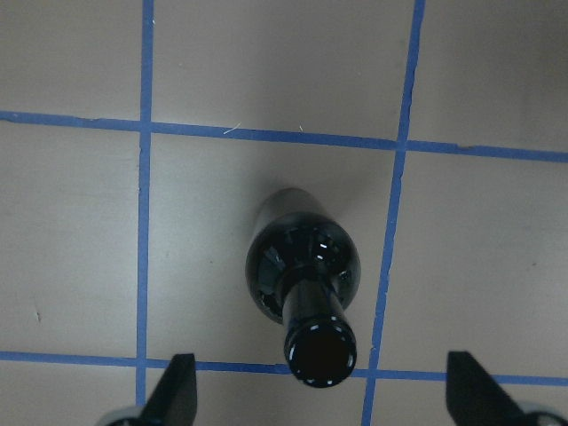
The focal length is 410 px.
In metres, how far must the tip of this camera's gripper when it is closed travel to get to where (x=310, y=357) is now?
0.004

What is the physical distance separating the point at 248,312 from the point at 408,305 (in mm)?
165

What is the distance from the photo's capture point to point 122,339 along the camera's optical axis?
418 millimetres

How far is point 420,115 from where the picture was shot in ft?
1.27

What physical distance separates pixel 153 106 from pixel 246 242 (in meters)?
0.15

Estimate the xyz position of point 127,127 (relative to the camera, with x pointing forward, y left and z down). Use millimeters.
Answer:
(380, 149, -79)

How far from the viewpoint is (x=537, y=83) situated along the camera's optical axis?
15.15 inches

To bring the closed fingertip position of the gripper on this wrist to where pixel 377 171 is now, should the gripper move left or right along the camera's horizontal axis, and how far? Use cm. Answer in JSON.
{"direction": "right", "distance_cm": 7.5}

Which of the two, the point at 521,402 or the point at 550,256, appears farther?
the point at 521,402

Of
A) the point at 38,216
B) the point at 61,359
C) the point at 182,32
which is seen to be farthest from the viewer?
the point at 61,359

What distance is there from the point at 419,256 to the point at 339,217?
0.297 ft

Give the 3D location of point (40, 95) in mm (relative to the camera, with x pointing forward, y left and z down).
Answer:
(373, 225, -107)

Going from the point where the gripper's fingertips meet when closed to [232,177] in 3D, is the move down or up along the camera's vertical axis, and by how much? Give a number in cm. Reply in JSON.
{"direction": "up", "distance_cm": 9.1}

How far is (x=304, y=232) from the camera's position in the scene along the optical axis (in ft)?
0.78

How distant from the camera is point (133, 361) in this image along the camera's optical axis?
1.387ft

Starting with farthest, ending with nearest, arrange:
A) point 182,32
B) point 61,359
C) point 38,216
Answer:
point 61,359, point 38,216, point 182,32

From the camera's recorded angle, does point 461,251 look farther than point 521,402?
No

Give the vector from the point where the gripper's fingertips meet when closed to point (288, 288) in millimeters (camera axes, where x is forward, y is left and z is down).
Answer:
(52, 11, -19)

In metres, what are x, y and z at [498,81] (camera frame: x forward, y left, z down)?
(0.383, -0.197, -0.123)

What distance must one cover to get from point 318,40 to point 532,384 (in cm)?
42.3

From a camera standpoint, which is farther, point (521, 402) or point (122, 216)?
point (521, 402)

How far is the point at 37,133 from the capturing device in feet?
1.24

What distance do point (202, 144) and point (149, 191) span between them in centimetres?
6.8

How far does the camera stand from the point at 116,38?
0.37m

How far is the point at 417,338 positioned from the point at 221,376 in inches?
8.22

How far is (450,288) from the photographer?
16.52 inches

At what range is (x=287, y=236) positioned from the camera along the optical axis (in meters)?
0.24
